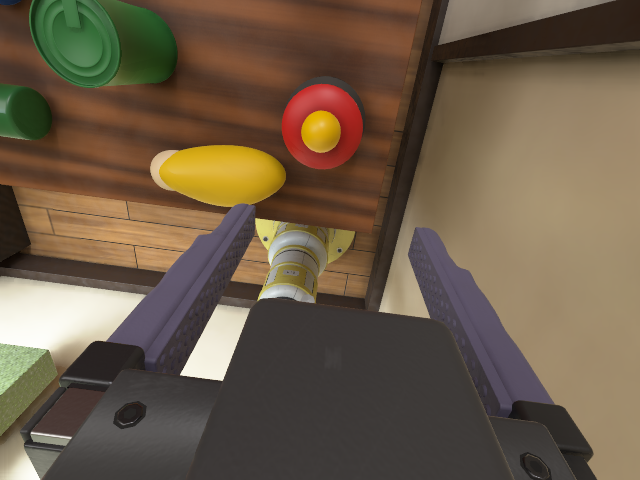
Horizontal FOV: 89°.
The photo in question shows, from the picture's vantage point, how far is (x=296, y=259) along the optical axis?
0.966m

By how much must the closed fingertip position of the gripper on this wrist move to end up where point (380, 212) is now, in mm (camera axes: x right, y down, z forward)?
(246, -110, 1191)

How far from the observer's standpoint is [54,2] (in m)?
0.310

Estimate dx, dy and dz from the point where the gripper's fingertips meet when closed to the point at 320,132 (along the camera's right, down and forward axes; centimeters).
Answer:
(-0.6, -11.0, 18.0)

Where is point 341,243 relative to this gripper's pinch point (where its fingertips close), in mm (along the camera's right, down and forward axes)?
(85, 20, 1217)

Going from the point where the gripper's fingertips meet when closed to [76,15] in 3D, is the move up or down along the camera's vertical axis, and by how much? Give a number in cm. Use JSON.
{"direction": "up", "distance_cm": 21.0}

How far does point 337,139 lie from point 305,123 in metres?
0.039

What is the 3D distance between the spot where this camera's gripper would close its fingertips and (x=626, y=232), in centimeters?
34.2

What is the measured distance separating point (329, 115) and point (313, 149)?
0.040 m

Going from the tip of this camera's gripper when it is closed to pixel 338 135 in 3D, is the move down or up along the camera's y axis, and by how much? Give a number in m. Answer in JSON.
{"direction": "up", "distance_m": 0.111}

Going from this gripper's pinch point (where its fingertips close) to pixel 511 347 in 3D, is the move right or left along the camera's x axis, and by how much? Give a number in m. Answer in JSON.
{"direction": "right", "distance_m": 0.048}

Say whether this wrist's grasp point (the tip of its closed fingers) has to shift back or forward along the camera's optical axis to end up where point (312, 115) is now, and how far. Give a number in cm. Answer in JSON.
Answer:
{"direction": "forward", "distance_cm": 18.6}

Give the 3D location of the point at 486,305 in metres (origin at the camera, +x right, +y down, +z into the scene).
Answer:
(0.056, 0.022, 0.110)

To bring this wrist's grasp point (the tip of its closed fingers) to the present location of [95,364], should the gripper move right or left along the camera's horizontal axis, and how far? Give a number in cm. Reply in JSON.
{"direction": "left", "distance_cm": 5.5}

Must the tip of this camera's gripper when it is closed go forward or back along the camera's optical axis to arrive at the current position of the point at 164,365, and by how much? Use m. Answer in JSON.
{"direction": "back", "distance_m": 0.089}

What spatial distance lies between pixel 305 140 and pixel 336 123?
0.127 ft

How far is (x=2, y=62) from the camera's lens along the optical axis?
1.490ft

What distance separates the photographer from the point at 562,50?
420 millimetres

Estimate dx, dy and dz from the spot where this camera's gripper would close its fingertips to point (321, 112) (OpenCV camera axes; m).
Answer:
(-0.005, -0.133, 0.185)

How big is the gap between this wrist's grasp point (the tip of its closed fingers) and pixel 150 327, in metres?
0.103
